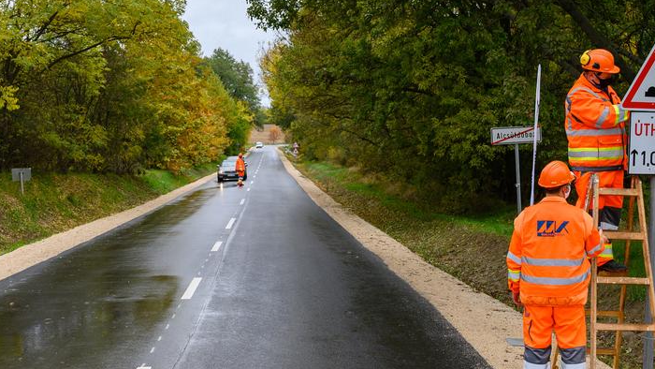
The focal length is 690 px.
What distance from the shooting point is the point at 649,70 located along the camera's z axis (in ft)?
19.2

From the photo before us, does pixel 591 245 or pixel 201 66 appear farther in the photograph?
pixel 201 66

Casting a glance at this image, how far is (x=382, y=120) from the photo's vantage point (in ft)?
65.2

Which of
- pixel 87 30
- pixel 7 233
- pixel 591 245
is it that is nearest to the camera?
pixel 591 245

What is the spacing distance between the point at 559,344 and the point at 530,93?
7129 mm

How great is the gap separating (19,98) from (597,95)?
21.6 meters

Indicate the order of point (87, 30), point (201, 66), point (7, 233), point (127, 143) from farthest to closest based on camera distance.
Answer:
1. point (201, 66)
2. point (127, 143)
3. point (87, 30)
4. point (7, 233)

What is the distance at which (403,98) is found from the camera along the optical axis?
64.1ft

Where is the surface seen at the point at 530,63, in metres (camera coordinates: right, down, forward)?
(4.08, -2.47, 14.34)

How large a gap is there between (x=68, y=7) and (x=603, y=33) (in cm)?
1668

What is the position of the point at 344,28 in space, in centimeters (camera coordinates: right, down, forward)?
(43, -408, 1793)

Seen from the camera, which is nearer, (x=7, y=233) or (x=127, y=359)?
(x=127, y=359)

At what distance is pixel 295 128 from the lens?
118 ft

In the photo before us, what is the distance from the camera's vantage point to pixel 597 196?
5.66 meters

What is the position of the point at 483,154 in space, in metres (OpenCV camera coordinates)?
(3.81, -0.76, 17.42)

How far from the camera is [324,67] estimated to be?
72.0 ft

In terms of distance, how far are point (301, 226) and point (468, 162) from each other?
16.7 feet

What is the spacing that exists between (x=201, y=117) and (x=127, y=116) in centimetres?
1524

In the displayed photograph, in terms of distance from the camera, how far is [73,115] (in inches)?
1146

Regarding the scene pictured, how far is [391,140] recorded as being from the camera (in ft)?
71.9

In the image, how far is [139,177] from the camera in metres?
41.6

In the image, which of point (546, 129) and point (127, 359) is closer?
point (127, 359)

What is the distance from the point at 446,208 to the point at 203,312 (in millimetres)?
15503
